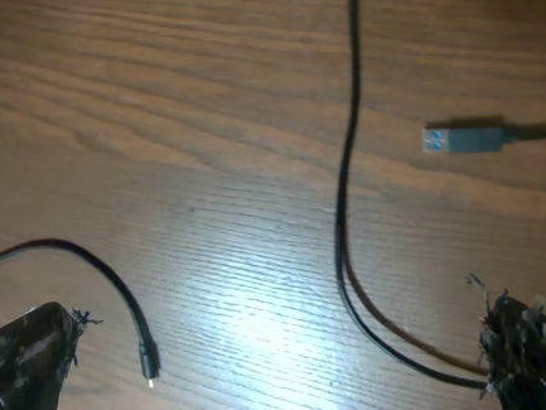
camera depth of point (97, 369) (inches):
12.4
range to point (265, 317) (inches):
10.8
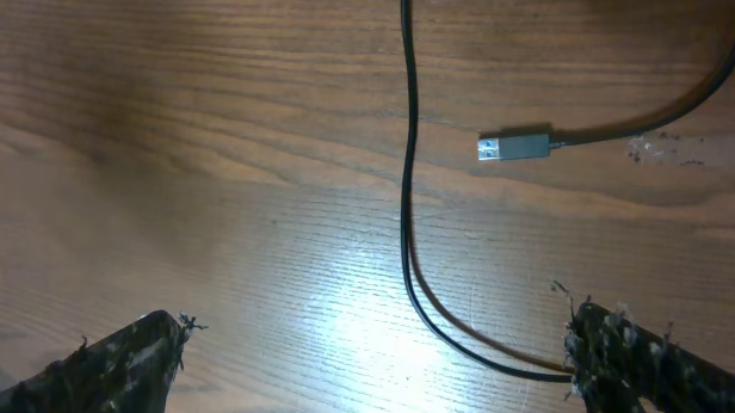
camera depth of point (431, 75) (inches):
9.2
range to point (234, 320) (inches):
12.1
